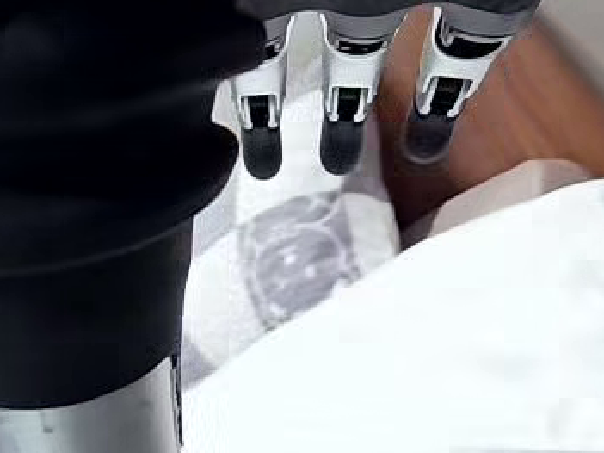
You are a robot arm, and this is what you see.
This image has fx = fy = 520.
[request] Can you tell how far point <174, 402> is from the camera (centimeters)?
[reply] 8.0
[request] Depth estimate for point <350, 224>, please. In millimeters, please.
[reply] 617
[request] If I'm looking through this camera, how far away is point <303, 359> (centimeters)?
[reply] 39.3
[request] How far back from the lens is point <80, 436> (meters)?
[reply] 0.066
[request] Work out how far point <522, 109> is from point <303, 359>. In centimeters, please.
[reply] 44.0
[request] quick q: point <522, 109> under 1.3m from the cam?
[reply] Yes
